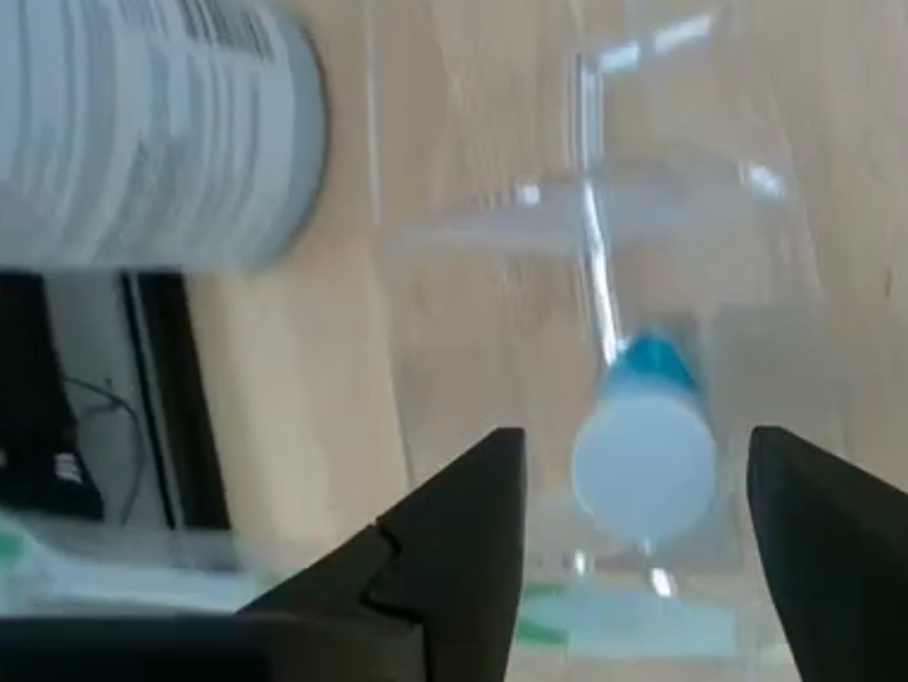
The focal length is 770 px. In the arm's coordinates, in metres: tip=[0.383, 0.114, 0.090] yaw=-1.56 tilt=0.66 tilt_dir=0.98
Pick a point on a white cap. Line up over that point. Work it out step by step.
White cap: at (642, 450)
Where the gripper would land: (633, 452)
Gap right in the image ~ 0.001 m
Gap up in the image ~ 0.000 m
Image right, in the arm's axes = (cos(yaw), sin(yaw)) = (cos(-1.56), sin(-1.56)) = (0.011, -1.000)
Image up, in the arm's axes = (-sin(yaw), cos(yaw)) = (1.000, 0.011)
Move = gap right * image right + gap up * image up = 0.001 * (0.011, -1.000) + 0.000 * (1.000, 0.011) = (0.000, -0.001) m
New position = tip + move = (0.383, 0.114) + (0.000, -0.001) = (0.383, 0.113) m
Distance to move = sqrt(0.000**2 + (-0.001)**2) = 0.001 m
Lined up before the move (within 0.02 m)? 0.001 < 0.02, so yes
